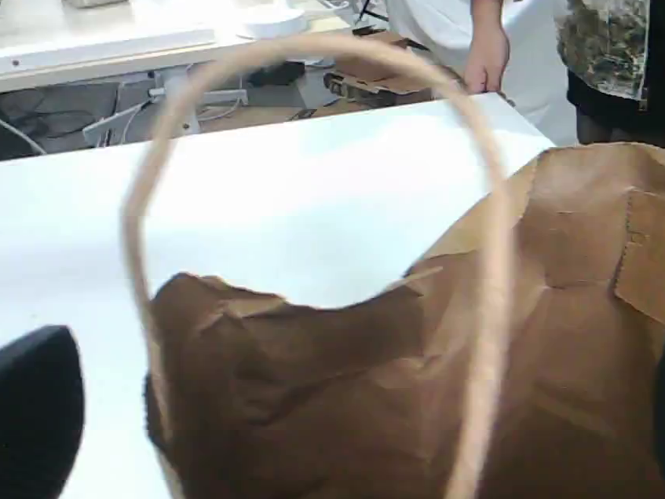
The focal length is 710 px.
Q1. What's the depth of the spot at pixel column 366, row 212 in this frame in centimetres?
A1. 76.2

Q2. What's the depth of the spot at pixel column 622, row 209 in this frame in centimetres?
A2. 26.5

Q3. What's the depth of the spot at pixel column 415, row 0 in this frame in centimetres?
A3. 266.0

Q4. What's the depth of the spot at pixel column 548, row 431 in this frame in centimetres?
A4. 31.1

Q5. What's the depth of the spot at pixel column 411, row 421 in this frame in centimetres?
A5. 26.3

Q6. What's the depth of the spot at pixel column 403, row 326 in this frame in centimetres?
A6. 25.0

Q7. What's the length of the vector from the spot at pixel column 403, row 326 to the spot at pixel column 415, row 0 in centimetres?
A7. 261.4

